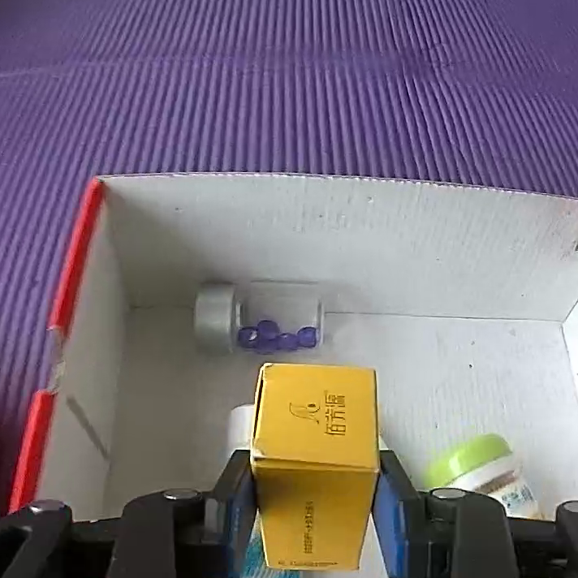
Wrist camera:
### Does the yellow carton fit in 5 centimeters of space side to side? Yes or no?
Yes.

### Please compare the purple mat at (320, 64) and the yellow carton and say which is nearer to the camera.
The yellow carton.

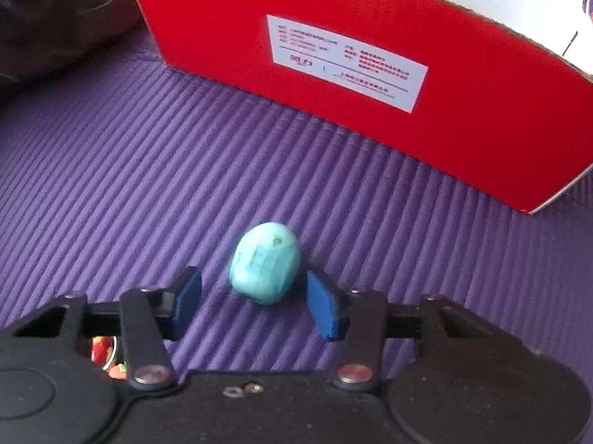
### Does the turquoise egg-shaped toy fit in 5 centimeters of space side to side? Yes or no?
Yes.

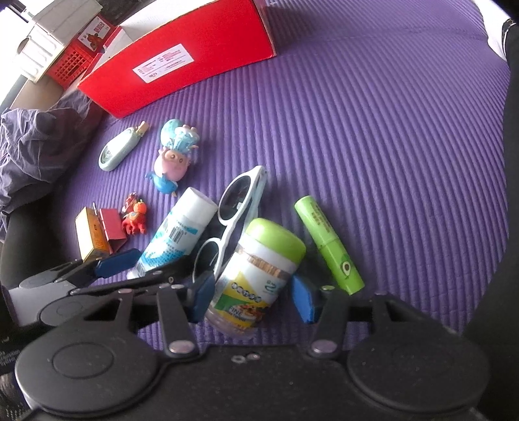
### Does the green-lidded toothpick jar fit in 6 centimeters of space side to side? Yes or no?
Yes.

